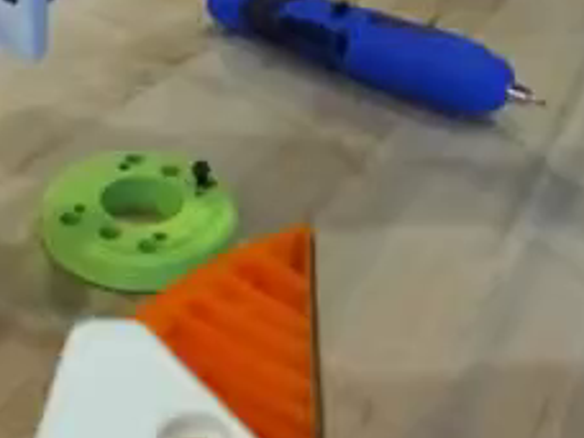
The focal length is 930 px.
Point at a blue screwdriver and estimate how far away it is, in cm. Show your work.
Pixel: (359, 34)
Opposite edges: (206, 1), (532, 99)
Apparent size = sqrt((532 - 206)**2 + (99 - 1)**2) = 340 px
Physical size ~ 22.3 cm
Depth = focal length * physical size / apparent size = 930 * 22.3 / 340 = 61.0 cm
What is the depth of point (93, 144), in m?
0.492
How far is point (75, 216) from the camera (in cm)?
41.3
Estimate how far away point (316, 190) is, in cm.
49.2
